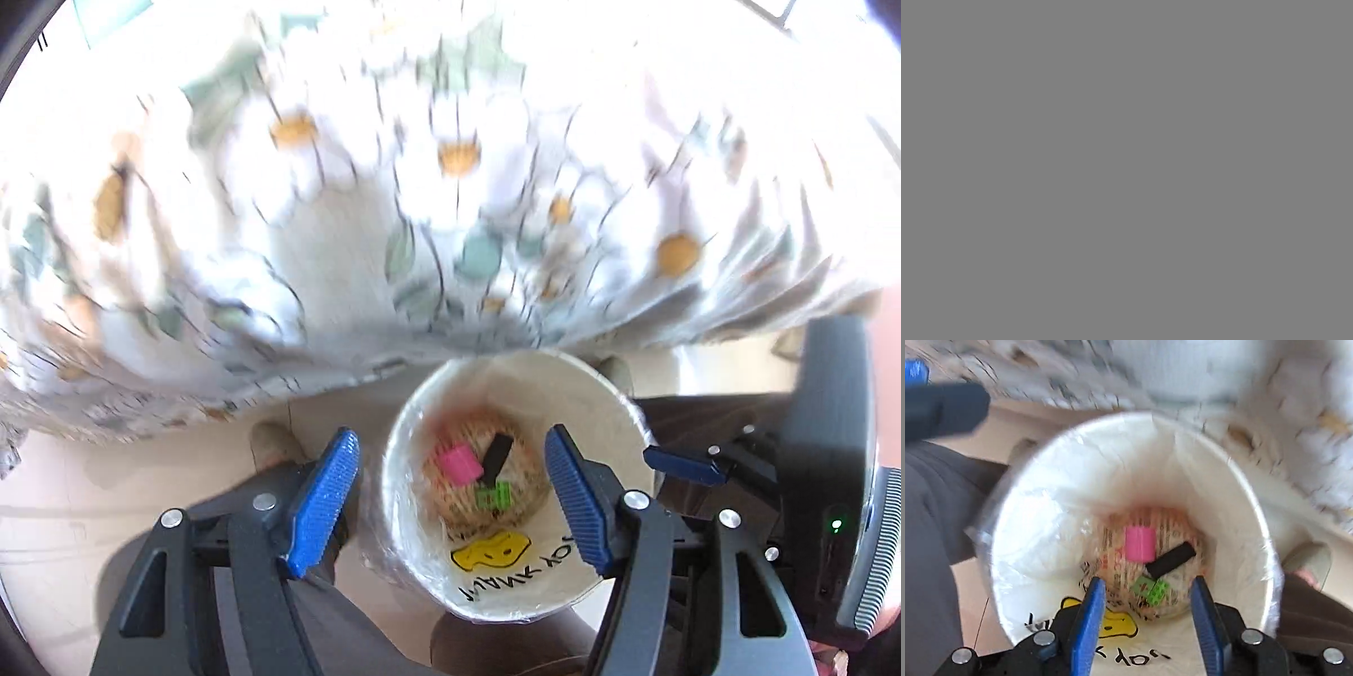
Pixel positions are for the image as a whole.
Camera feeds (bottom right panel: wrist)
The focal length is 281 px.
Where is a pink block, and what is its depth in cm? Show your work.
Location: (1139, 543)
Edge pixels: (1139, 563), (1140, 525)
Size in the image = √((1140 − 1139)² + (563 − 525)²) = 38 px
True size ≈ 6.1 cm
Distance = focal length × true size ÷ size in the image = 281 × 6.1 ÷ 38 = 45.1 cm
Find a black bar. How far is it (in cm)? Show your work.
Location: (1170, 565)
Edge pixels: (1147, 575), (1193, 547)
Size in the image = √((1193 − 1147)² + (575 − 547)²) = 54 px
True size ≈ 8.8 cm
Distance = focal length × true size ÷ size in the image = 281 × 8.8 ÷ 54 = 45.8 cm
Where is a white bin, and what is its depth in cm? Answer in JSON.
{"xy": [1021, 510], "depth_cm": 25.0}
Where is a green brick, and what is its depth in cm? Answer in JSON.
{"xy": [1154, 592], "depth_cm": 46.1}
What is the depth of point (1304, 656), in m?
0.068
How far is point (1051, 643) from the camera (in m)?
0.073
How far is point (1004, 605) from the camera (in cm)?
22.5
